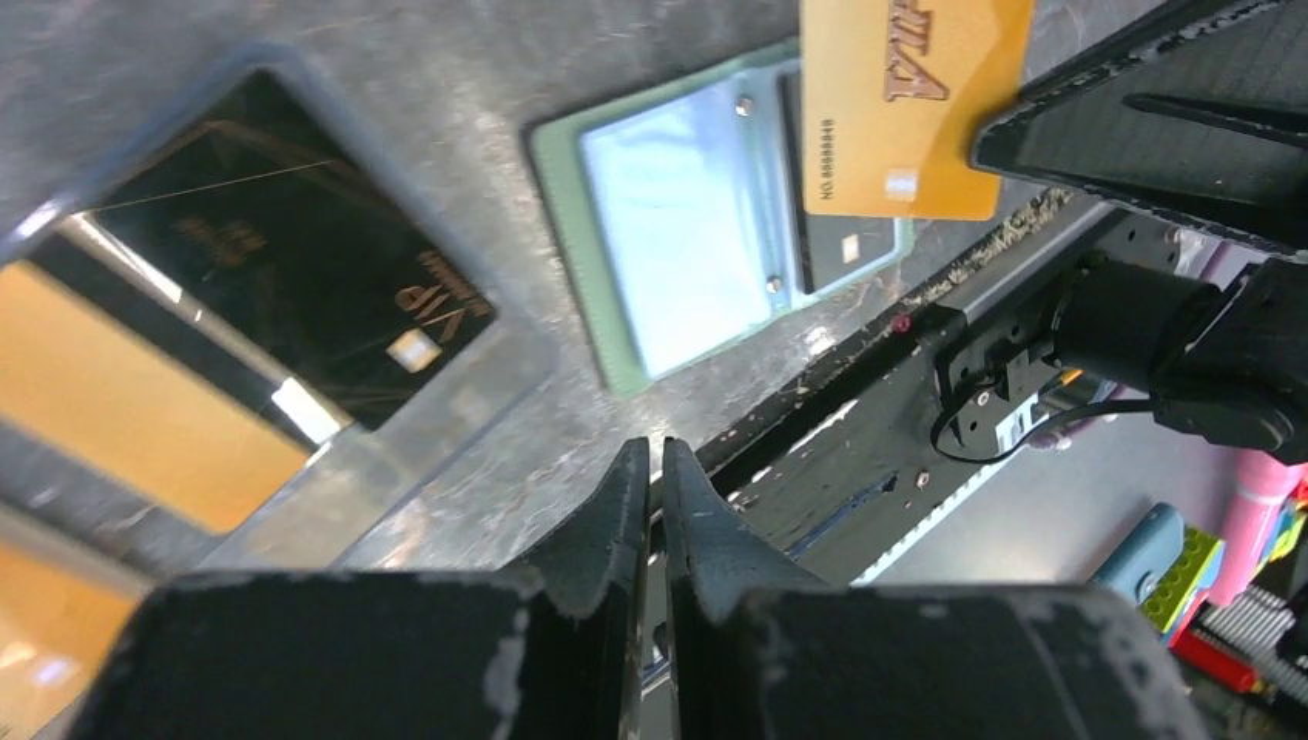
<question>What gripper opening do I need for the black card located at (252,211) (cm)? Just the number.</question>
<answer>5.5</answer>
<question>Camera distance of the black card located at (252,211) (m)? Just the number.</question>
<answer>0.167</answer>
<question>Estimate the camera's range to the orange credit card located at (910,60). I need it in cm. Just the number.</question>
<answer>16.5</answer>
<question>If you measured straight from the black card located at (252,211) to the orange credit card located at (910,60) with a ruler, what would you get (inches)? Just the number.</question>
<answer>6.7</answer>
